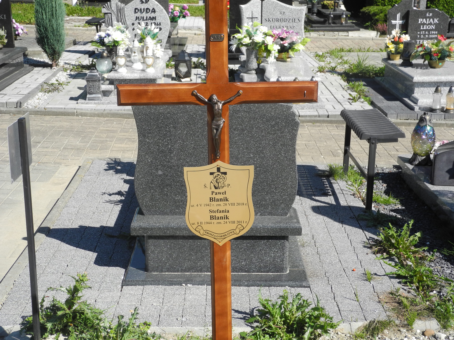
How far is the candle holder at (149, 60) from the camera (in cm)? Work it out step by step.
Opposite edges: (148, 45), (149, 72)
Physical size ~ 29.8 cm
Size in the image = sqrt((149 - 148)**2 + (72 - 45)**2) = 27 px
Focal length ~ 720 px
Distance = focal length * physical size / size in the image = 720 * 29.8 / 27 = 794.7 cm
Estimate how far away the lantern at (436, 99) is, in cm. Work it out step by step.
Opposite edges: (438, 85), (435, 112)
Physical size ~ 28.4 cm
Size in the image = sqrt((438 - 435)**2 + (112 - 85)**2) = 27 px
Distance = focal length * physical size / size in the image = 720 * 28.4 / 27 = 757.3 cm
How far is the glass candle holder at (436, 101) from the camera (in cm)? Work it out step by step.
Opposite edges: (438, 85), (435, 112)
Physical size ~ 28.3 cm
Size in the image = sqrt((438 - 435)**2 + (112 - 85)**2) = 27 px
Distance = focal length * physical size / size in the image = 720 * 28.3 / 27 = 754.7 cm
